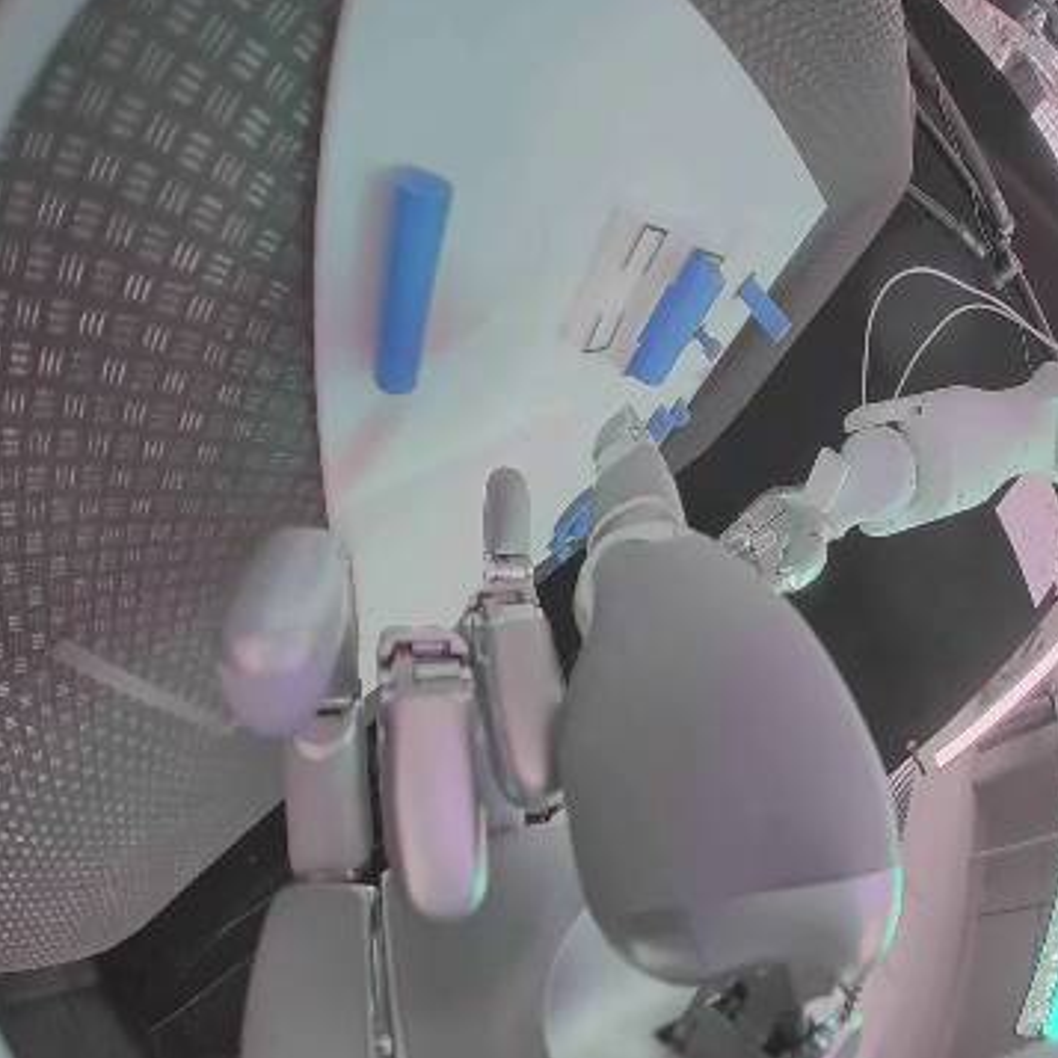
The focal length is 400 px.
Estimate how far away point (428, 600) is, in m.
0.29
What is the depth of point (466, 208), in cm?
9.5
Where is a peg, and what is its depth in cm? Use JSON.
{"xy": [413, 274], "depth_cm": 8.2}
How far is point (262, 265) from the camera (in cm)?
6.8
